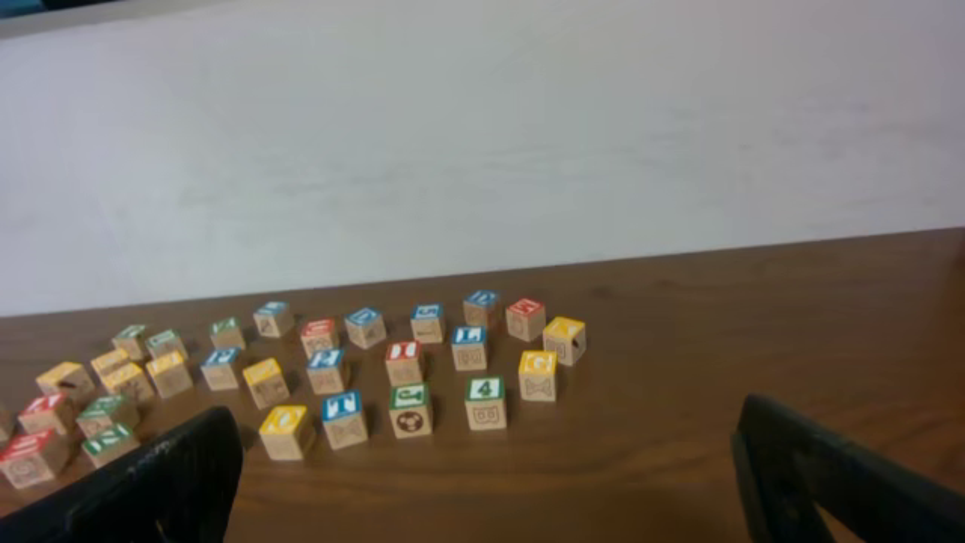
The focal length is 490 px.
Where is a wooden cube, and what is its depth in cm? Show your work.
Location: (564, 334)
Endpoints: (550, 325), (582, 352)
Span in the image = √((582 - 550)² + (352 - 325)²) = 42 px
Real span ≈ 3.9 cm
Distance from the camera = focal length × real span / span in the image = 490 × 3.9 / 42 = 45.5 cm
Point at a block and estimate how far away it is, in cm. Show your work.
Location: (287, 432)
Endpoints: (260, 432), (314, 432)
Span in the image = 314 - 260 = 54 px
Real span ≈ 4.1 cm
Distance from the camera = focal length × real span / span in the image = 490 × 4.1 / 54 = 37.2 cm
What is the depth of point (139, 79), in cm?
56.7
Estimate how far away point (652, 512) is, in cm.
30.9
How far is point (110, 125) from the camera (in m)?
0.592
